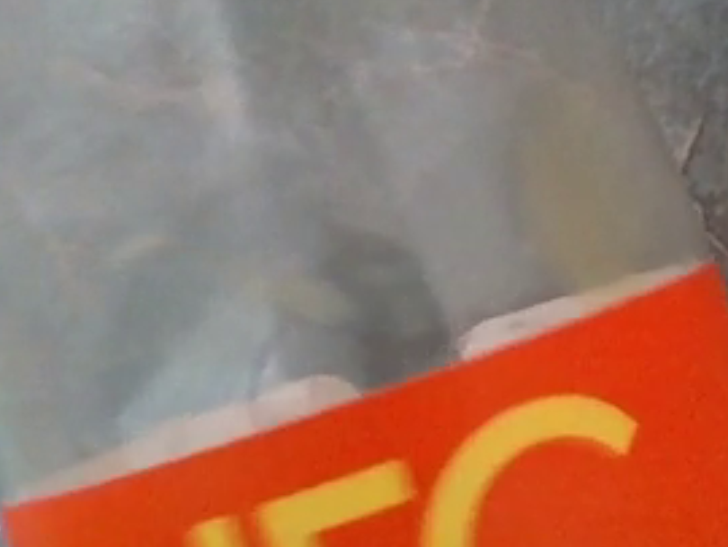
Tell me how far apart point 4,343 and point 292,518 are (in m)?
0.027

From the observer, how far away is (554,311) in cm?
7.0

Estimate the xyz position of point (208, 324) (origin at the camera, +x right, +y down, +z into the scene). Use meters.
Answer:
(-0.010, 0.003, 0.072)

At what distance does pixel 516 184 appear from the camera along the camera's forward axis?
0.074m

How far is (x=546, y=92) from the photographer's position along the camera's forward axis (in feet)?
0.262

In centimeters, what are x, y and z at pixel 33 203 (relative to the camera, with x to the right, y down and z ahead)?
(-2.4, -0.5, 8.0)

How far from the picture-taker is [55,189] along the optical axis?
0.079 metres

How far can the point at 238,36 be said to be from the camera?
7.7 centimetres

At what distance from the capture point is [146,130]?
3.03 inches

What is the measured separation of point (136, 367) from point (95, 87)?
21 mm

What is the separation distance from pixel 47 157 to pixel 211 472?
0.027 m

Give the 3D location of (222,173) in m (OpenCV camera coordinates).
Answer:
(-0.010, -0.007, 0.074)

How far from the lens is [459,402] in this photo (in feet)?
0.221

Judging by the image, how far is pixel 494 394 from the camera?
68mm

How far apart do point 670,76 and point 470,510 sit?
0.054 m

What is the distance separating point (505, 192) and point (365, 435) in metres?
0.020

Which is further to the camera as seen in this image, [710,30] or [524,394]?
[710,30]

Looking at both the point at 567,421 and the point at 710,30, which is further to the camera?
the point at 710,30

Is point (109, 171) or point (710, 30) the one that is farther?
point (710, 30)

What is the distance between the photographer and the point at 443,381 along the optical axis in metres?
0.068
